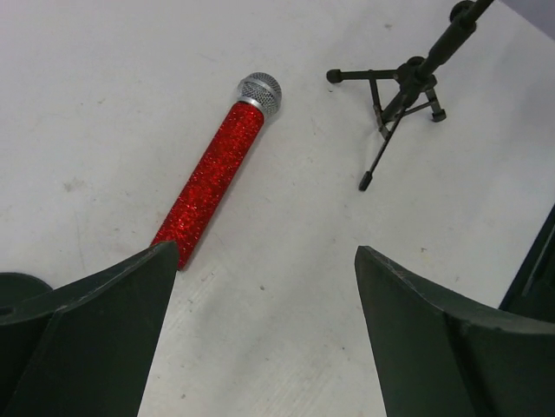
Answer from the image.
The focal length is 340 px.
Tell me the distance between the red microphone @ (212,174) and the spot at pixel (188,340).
~164 millimetres
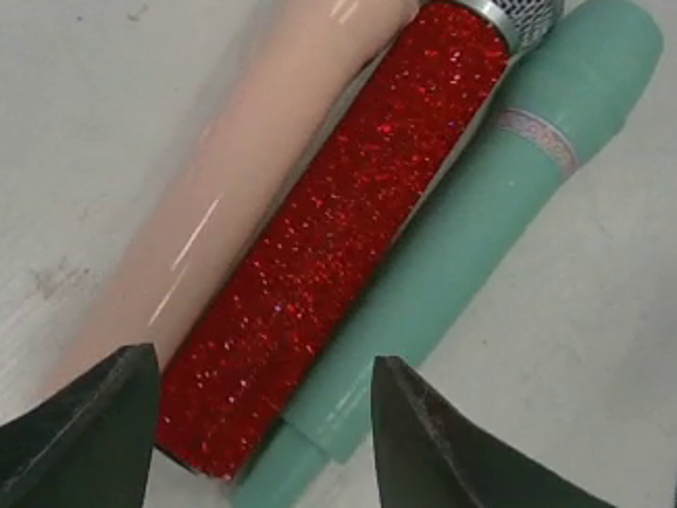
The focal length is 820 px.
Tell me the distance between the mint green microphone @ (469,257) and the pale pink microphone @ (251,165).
~84 millimetres
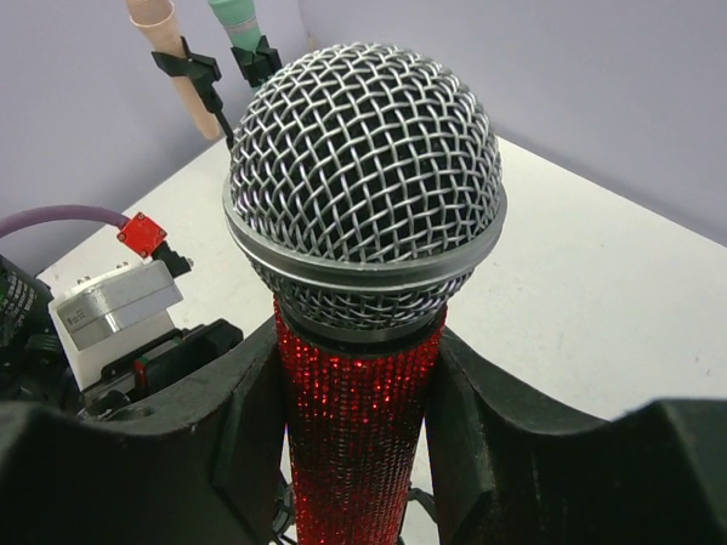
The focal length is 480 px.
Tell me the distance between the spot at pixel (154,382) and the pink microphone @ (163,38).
~470 millimetres
